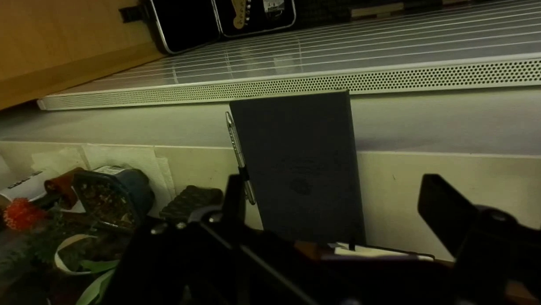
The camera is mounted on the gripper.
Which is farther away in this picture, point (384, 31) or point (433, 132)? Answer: point (384, 31)
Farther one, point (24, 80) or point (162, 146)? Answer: point (24, 80)
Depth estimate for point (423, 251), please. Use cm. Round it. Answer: 38 cm
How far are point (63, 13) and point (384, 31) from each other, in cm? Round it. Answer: 89 cm
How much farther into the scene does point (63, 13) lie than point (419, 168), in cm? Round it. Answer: 60 cm
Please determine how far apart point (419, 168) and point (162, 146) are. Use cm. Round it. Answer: 36 cm
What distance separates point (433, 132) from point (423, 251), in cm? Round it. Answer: 14 cm
